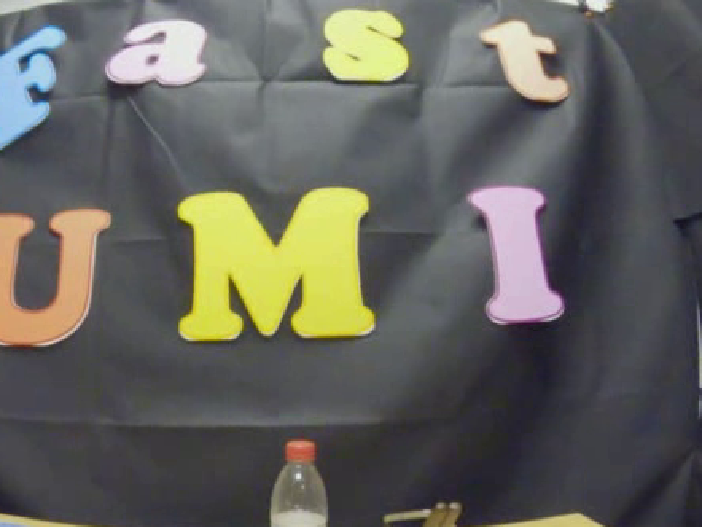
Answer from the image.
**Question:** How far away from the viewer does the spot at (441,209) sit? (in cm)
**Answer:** Around 100cm.

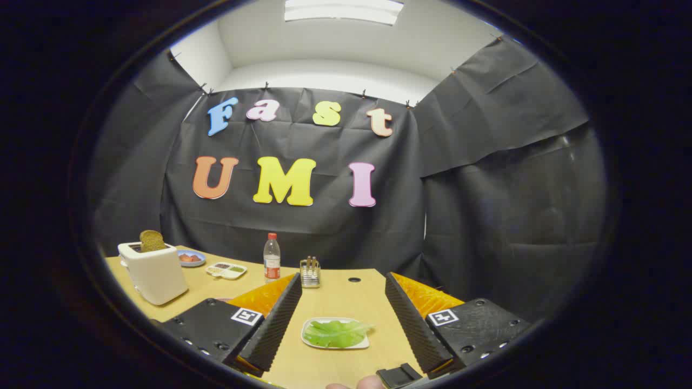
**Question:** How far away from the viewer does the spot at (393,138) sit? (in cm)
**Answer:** Around 113cm.

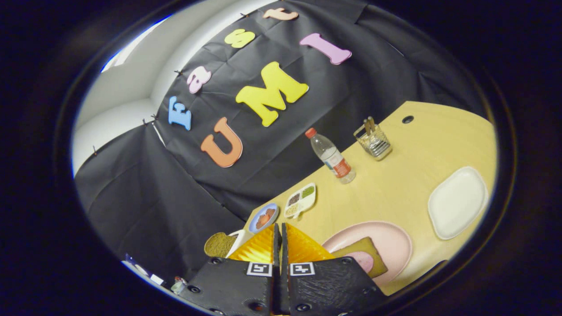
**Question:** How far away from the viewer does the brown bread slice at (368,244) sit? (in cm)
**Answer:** Around 17cm.

